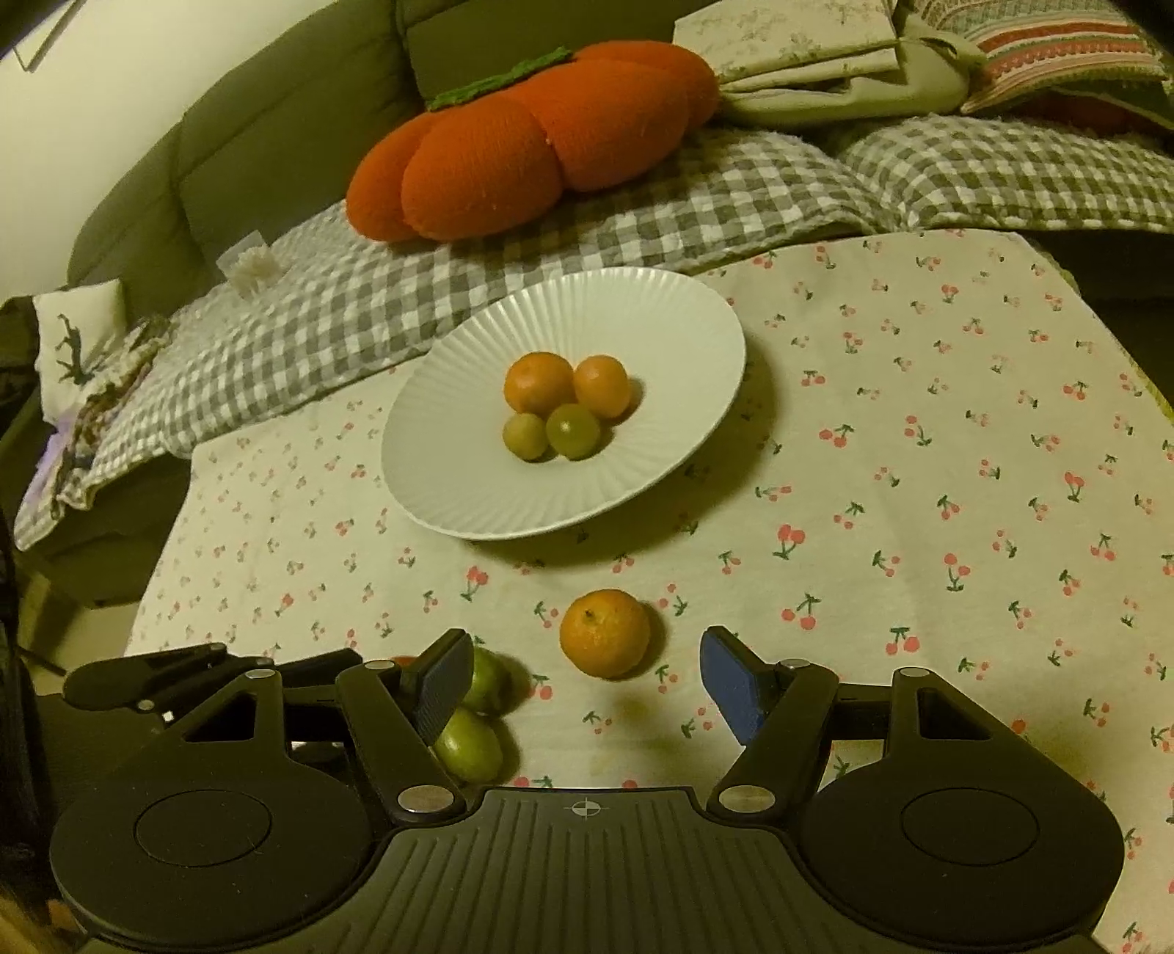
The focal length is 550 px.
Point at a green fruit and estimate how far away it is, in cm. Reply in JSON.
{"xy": [572, 428], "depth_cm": 28.3}
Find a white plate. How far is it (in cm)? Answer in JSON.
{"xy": [674, 332], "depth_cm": 30.1}
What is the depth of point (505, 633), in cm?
25.1
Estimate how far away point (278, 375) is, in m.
0.451
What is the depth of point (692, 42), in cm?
48.8
